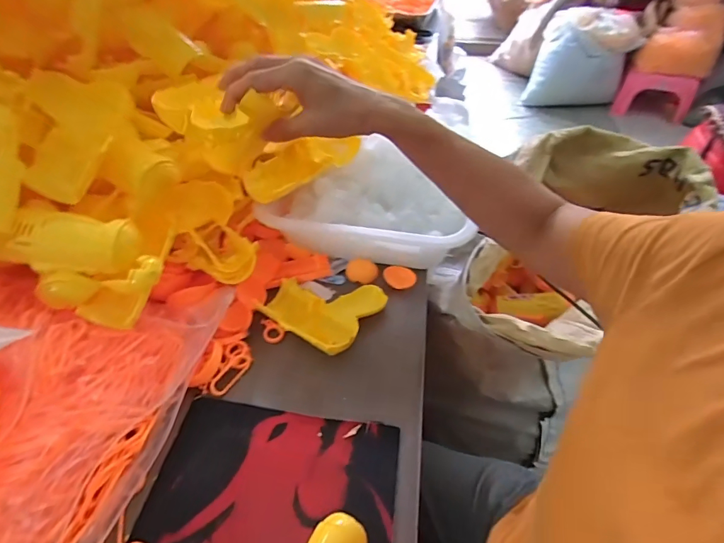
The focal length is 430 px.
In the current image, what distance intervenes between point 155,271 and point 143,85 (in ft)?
0.946

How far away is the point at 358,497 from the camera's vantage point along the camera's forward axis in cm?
39.9

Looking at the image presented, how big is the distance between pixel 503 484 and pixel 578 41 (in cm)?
262.8

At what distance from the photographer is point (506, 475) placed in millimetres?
553

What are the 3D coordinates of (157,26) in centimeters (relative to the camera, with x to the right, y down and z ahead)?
(-25.8, -31.0, 53.7)

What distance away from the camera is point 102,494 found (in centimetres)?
38.5

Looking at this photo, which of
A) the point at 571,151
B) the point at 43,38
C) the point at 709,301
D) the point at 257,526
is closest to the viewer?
the point at 709,301

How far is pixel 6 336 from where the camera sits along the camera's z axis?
36.2cm

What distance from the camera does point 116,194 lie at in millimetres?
448

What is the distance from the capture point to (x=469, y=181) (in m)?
0.400

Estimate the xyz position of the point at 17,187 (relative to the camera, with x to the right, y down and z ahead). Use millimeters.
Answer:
(-318, -78, 393)

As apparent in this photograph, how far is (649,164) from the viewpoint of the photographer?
2.521 feet

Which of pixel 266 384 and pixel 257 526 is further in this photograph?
pixel 266 384

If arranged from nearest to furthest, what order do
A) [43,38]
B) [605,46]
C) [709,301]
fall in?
[709,301] < [43,38] < [605,46]

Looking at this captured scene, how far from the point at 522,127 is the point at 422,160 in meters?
2.455

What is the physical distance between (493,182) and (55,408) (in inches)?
17.72

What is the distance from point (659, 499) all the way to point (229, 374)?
1.346 feet

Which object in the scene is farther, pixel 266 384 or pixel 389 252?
pixel 389 252

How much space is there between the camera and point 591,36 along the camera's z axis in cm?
235.1

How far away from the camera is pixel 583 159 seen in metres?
0.793

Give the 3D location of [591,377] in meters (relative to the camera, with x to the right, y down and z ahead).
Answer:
(0.169, 0.078, 0.314)

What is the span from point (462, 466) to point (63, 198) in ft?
1.939

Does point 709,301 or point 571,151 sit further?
point 571,151
